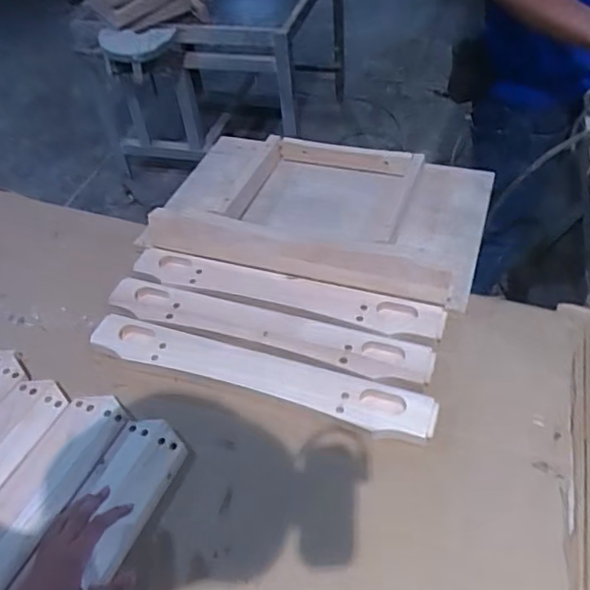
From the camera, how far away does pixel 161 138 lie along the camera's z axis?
2770 millimetres

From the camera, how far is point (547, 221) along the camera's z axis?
141.1cm

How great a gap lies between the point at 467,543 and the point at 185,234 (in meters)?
0.61

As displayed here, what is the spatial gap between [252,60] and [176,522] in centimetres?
208.2

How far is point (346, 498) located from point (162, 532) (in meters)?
0.22

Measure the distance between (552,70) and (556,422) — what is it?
86.6cm

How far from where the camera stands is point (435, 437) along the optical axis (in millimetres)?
697

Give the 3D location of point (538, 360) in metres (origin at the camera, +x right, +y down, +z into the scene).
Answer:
(0.328, 0.089, 0.748)

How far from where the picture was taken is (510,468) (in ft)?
2.18

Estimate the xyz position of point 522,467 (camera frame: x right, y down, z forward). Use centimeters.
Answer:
(27.2, 20.7, 66.3)

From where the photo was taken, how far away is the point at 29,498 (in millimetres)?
667

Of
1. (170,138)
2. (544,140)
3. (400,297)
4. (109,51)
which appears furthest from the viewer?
(170,138)

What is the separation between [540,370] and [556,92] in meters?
0.80

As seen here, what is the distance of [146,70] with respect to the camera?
211.3cm

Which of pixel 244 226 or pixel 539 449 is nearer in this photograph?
pixel 539 449

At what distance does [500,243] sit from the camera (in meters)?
1.49

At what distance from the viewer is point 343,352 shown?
768mm

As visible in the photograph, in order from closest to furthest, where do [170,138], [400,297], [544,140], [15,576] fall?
[15,576] → [400,297] → [544,140] → [170,138]

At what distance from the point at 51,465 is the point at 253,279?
0.38 meters

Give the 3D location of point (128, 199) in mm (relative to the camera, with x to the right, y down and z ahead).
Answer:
(-834, -478, 2783)

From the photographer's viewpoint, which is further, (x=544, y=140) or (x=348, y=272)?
(x=544, y=140)

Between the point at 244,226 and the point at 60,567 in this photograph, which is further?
the point at 244,226

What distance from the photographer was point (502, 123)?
1295 millimetres
